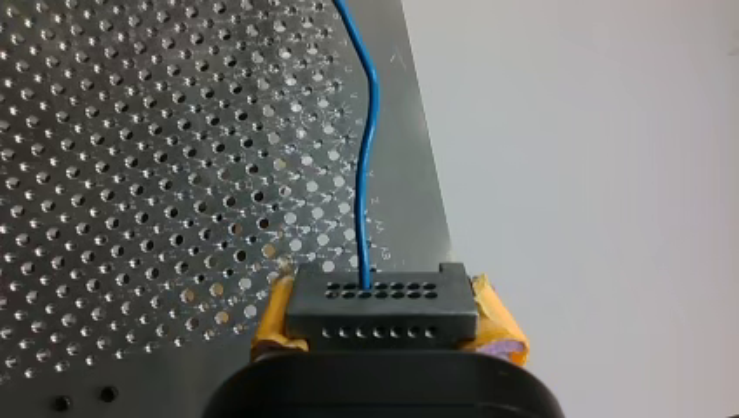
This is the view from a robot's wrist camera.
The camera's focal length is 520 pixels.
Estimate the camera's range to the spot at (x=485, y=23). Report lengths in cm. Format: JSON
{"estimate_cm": 40.6}

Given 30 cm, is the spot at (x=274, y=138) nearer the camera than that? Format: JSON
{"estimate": false}

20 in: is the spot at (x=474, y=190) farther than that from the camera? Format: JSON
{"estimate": false}

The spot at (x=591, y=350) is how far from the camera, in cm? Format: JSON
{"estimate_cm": 41.5}

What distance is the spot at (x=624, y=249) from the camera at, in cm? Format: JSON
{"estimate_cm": 41.3}

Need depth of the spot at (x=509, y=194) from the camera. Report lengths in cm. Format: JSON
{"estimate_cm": 40.4}

